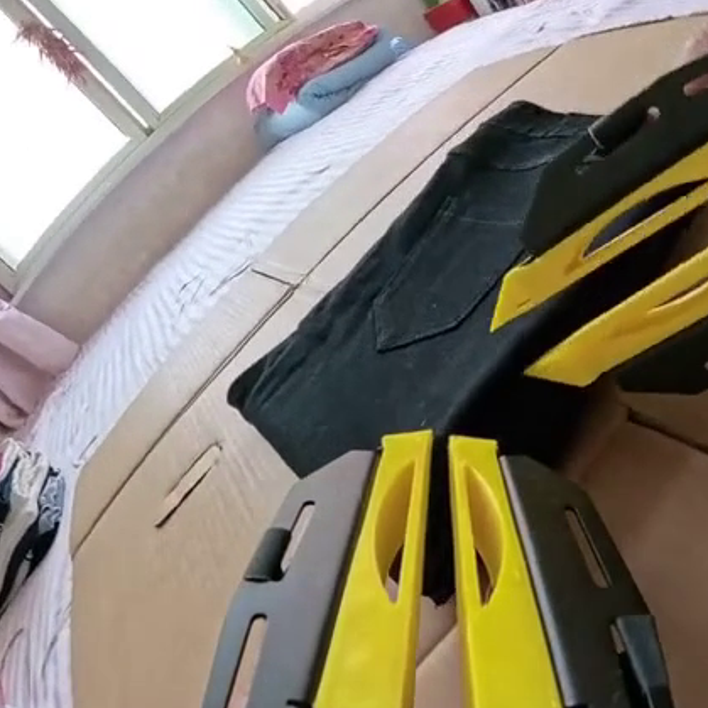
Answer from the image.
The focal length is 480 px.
Is the point at [595, 49] nearer than 60 inches to the camera or not? True or false? true
Measure the straight-line distance from the point at [394, 17] to the point at [274, 480]. Give it in inches. Leave out the unit. 125.4
Tell me how far into the scene the point at [210, 181] sits, measured from the camera. Give it in inches. Leave out the unit. 95.7
